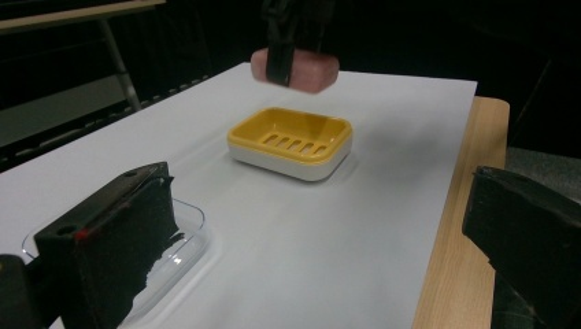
Using the camera axes x right, y down, z forward, what are the x, y, z coordinates of the pink soap bar in cm?
Answer:
(2.4, -8.8, 26.7)
